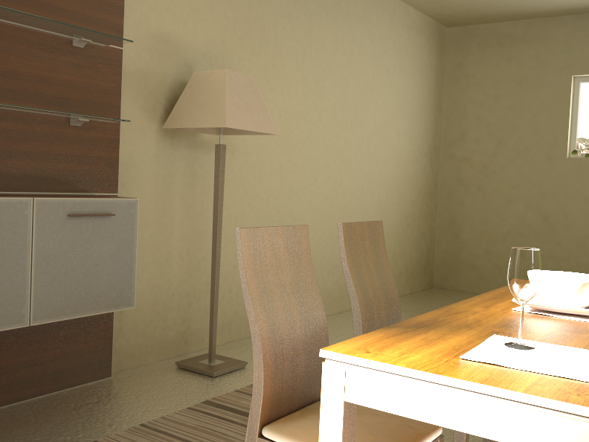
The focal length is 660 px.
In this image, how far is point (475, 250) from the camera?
7430mm

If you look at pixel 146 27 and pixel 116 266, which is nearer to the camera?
pixel 116 266

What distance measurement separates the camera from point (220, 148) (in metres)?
3.93

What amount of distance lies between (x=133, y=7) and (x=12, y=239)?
1631 mm

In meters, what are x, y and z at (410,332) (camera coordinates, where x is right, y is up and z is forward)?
(0.29, -0.28, 1.67)

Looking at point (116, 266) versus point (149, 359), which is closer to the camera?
point (116, 266)

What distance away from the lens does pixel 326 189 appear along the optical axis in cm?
560

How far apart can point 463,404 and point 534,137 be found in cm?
630

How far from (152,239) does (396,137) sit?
3.39 meters

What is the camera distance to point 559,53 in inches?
271

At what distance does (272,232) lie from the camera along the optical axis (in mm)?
1992

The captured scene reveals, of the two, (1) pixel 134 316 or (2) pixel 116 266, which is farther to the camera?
(1) pixel 134 316

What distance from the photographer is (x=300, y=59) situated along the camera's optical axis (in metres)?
5.14

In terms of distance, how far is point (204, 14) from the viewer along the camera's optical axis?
4.21 metres

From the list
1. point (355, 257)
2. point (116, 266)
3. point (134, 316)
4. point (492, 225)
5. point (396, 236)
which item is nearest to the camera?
point (355, 257)

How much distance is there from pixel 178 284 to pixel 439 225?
13.9 feet

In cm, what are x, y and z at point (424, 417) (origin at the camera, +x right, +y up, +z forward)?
(26, -39, 133)

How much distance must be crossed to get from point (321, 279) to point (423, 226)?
7.04ft

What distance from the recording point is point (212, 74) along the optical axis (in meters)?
3.81

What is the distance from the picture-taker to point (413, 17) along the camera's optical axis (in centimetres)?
678

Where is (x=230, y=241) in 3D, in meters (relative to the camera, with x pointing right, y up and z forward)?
(-0.45, -0.14, 4.59)

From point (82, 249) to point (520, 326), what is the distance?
7.10 feet

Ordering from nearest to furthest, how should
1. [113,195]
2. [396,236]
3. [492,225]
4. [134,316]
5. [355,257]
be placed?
1. [355,257]
2. [113,195]
3. [134,316]
4. [396,236]
5. [492,225]
